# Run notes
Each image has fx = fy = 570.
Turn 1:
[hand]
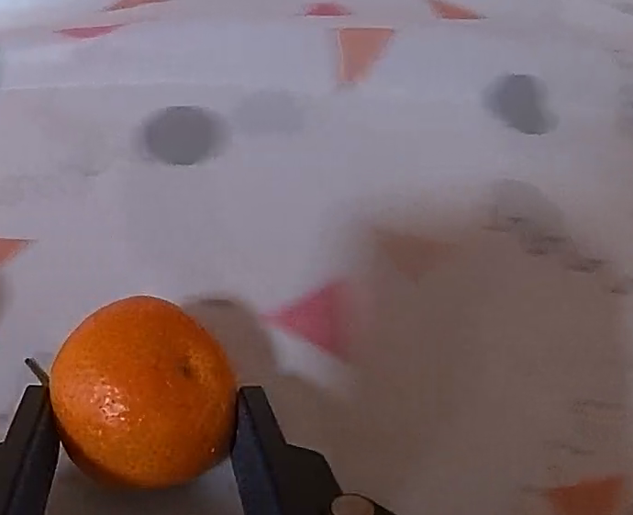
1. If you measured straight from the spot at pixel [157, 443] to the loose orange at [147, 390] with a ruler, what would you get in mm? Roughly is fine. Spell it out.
Ten millimetres.
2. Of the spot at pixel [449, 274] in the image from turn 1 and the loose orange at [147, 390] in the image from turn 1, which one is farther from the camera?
The spot at pixel [449, 274] in the image from turn 1.
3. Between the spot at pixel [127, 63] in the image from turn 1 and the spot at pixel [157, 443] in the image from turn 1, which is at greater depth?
The spot at pixel [127, 63] in the image from turn 1.
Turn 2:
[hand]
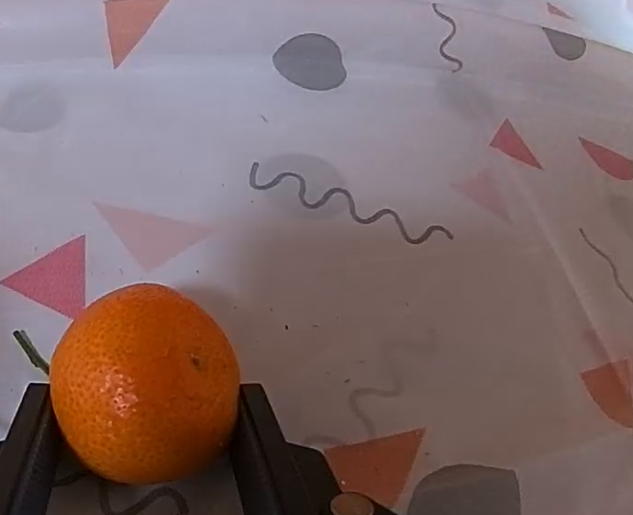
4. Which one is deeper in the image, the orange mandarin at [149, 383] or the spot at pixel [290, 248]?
The spot at pixel [290, 248].
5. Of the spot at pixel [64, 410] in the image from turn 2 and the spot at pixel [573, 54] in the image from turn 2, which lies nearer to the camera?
The spot at pixel [64, 410] in the image from turn 2.
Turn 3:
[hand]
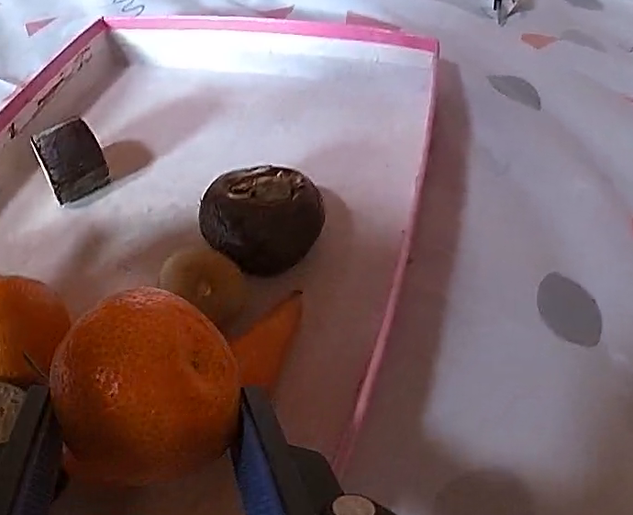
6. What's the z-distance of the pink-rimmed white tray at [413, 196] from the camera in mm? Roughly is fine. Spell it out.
Two hundred millimetres.
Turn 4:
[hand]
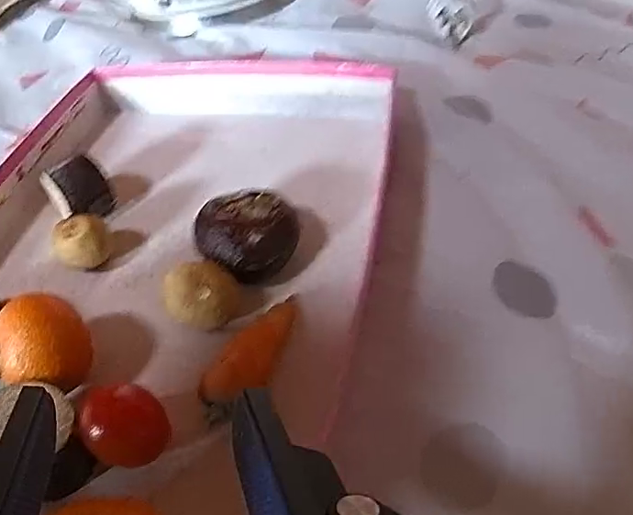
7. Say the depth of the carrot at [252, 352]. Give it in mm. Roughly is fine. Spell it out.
One hundred eighty-three millimetres.
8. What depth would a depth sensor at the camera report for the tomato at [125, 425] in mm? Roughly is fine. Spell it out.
One hundred fifty-eight millimetres.
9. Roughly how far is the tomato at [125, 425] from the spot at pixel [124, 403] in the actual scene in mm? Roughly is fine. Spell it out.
Seven millimetres.
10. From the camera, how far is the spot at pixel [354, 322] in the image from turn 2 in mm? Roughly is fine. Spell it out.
One hundred forty-six millimetres.
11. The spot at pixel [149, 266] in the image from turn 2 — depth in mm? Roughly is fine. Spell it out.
One hundred forty-three millimetres.
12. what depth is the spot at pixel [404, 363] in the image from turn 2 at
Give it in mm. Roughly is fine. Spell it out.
One hundred forty-one millimetres.
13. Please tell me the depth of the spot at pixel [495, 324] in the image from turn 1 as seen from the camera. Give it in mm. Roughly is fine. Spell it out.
One hundred fifty-seven millimetres.
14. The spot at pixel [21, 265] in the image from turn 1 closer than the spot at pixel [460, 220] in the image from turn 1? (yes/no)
Yes.
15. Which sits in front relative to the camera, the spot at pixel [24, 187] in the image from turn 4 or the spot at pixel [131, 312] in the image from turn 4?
The spot at pixel [131, 312] in the image from turn 4.
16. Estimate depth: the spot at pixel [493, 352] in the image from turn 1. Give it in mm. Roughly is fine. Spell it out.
One hundred fifty-one millimetres.
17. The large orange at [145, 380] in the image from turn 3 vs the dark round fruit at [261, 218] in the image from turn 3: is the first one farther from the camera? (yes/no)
No.
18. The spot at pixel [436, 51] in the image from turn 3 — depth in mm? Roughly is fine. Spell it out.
Two hundred thirty-two millimetres.
